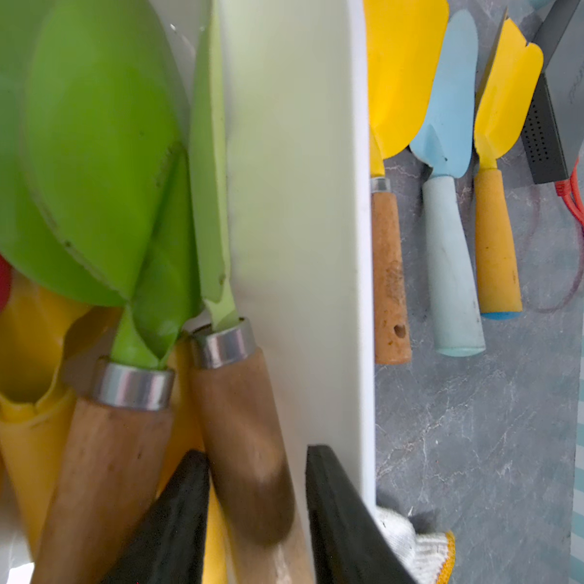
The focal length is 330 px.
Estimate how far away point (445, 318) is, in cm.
19.0
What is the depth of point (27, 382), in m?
0.077
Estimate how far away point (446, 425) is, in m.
0.241
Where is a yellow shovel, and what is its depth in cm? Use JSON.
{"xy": [515, 63], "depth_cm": 24.3}
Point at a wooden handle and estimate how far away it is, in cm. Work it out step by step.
Pixel: (233, 392)
Edge pixels: (213, 482), (287, 465)
Apparent size = sqrt((287 - 213)**2 + (482 - 465)**2) = 76 px
Real size ~ 2.0 cm
Distance from the camera = focal length * real size / apparent size = 330 * 2.0 / 76 = 8.7 cm
